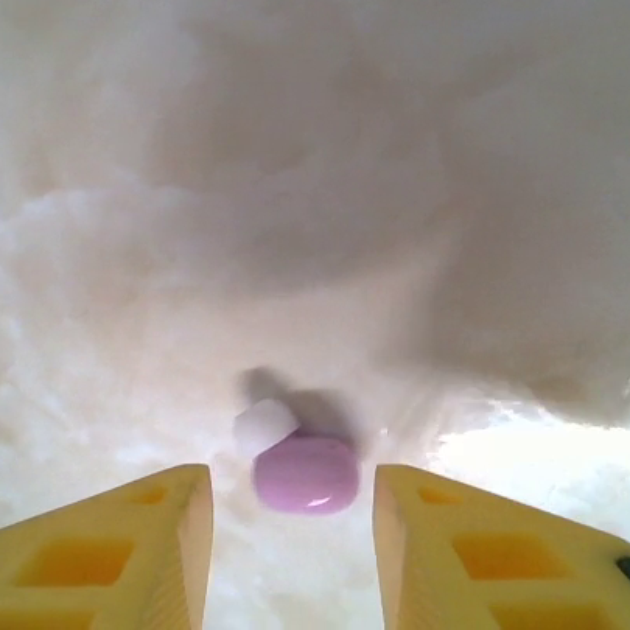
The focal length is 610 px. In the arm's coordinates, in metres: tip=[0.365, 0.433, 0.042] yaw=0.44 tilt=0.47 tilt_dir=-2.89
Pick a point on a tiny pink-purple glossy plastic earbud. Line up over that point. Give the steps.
Tiny pink-purple glossy plastic earbud: at (305, 475)
Where the gripper would land: (359, 398)
Offset right in the picture ≈ -0.006 m
Offset up in the picture ≈ -0.012 m
Picture right, in the arm's axes = (cos(yaw), sin(yaw)) = (cos(0.44), sin(0.44)) = (0.905, 0.426)
Picture up, in the arm's axes = (-sin(yaw), cos(yaw)) = (-0.426, 0.905)
Move = offset right × picture right + offset up × picture up = -0.006 × (0.905, 0.426) + (-0.012) × (-0.426, 0.905) = (0.000, -0.013) m
New position = tip + move = (0.365, 0.433) + (0.000, -0.013) = (0.365, 0.420) m
Distance to move = √(0.000² + (-0.013)²) = 0.013 m
Lined up already (within 0.02 m)? 0.013 < 0.02, so yes
